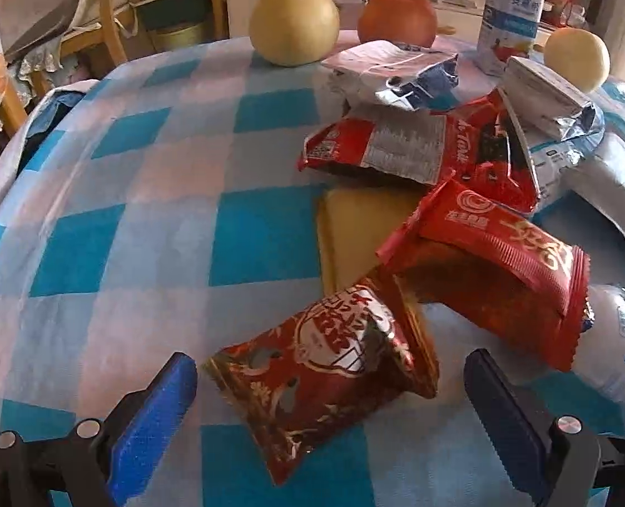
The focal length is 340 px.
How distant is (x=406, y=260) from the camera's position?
0.109 meters

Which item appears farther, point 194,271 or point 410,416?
point 194,271

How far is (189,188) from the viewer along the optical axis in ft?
0.570

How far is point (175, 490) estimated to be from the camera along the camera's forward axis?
87 millimetres

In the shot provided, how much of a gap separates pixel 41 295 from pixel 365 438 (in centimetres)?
16.6

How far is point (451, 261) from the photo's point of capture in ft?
0.347

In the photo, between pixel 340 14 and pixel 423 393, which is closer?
pixel 423 393

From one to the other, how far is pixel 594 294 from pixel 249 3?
53.89 inches

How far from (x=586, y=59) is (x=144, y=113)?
425 millimetres

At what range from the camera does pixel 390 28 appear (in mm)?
247

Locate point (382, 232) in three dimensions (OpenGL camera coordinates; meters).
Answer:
(0.029, 0.009, -0.140)

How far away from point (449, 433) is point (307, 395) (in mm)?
52

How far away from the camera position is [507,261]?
97 mm

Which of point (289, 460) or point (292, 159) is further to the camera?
point (292, 159)

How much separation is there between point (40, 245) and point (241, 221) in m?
0.129

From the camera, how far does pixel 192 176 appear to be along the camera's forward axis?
0.180 metres

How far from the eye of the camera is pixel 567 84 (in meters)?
0.168

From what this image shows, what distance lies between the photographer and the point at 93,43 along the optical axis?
87.7 centimetres

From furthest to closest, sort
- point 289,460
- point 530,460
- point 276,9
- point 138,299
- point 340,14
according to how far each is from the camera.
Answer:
point 340,14 > point 276,9 > point 138,299 > point 289,460 > point 530,460

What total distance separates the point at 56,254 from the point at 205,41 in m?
1.402

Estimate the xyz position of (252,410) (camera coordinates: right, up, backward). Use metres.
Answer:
(-0.018, -0.047, -0.094)

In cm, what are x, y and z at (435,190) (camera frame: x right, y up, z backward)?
(4.6, 2.4, -12.1)

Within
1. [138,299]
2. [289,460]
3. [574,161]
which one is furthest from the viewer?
[574,161]
